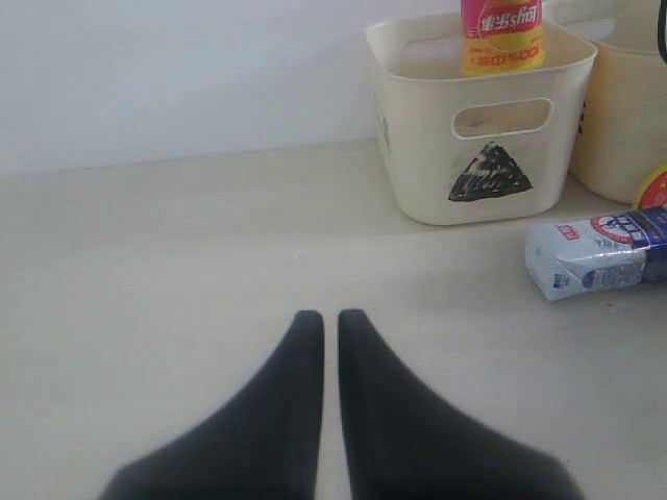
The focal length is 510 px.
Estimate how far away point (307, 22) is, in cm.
61.0
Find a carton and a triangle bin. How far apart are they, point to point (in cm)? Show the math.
Carton: pixel (598, 250), depth: about 35.2 cm
Triangle bin: pixel (490, 136), depth: about 42.1 cm
Offset across the image: about 10.4 cm
Depth offset = 42.1 - 35.2 = 6.9 cm
Total distance = sqrt(offset across the image^2 + depth offset^2) = sqrt(10.4^2 + 6.9^2) = 12.5 cm
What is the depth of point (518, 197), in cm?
46.5
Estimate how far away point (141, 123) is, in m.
0.679
